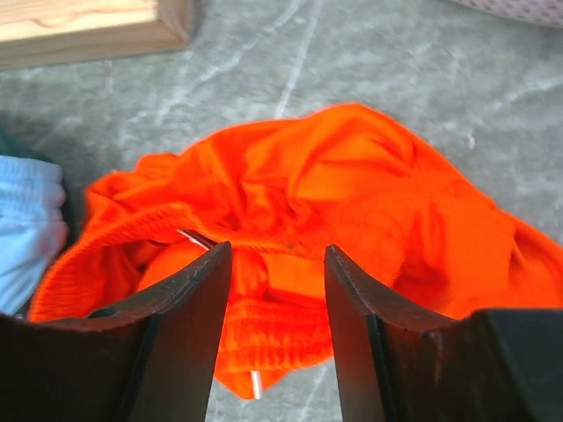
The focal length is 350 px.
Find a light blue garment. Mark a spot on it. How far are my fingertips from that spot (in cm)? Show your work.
Where the fingertips would meet: at (276, 251), depth: about 14.9 cm
Light blue garment: at (33, 230), depth: about 25.2 cm
Ahead = object depth - fingertip depth = 25.2 - 14.9 = 10.3 cm
Right of the fingertips: about -18.2 cm
Down from the fingertips: about -0.2 cm
Distance = sqrt(ahead^2 + right^2 + down^2) = sqrt(10.3^2 + (-18.2)^2 + (-0.2)^2) = 20.9 cm
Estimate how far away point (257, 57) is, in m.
0.311
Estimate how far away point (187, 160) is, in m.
0.282
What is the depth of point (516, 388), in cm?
2.9
